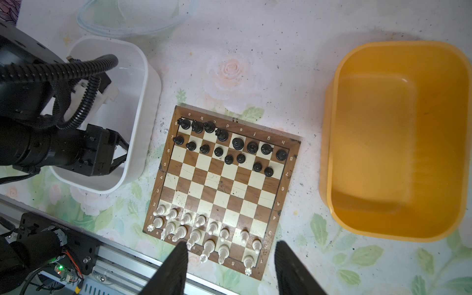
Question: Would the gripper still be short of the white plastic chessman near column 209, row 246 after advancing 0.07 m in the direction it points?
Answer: yes

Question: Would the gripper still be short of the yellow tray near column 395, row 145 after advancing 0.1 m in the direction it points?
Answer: yes

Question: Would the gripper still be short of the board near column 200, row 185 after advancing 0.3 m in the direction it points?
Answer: no

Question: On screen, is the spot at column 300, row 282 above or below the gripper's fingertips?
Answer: In the frame, the spot at column 300, row 282 is below the gripper's fingertips.

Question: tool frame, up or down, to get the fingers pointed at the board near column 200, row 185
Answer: To aim directly at the board near column 200, row 185, the end effector must shift, in its own frame, down.

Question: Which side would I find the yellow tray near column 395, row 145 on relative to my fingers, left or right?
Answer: Relative to the gripper, the yellow tray near column 395, row 145 is on the right.

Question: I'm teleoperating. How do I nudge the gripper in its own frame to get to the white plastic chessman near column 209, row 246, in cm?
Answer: The fingertips will meet the white plastic chessman near column 209, row 246 after a gripper-frame move of 3.7 cm to the left, 17.9 cm down and 13.4 cm forward.

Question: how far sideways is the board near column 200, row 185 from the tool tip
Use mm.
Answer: The sideways correction needed to align the end effector with the board near column 200, row 185 is 54 mm to the left.

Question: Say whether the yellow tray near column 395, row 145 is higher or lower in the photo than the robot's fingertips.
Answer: The yellow tray near column 395, row 145 is higher in the photo.

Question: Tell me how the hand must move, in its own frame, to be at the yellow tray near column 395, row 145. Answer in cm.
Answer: The TCP reaches the yellow tray near column 395, row 145 after a tool-frame translation of 27.7 cm to the right, 2.1 cm down and 18.8 cm forward.

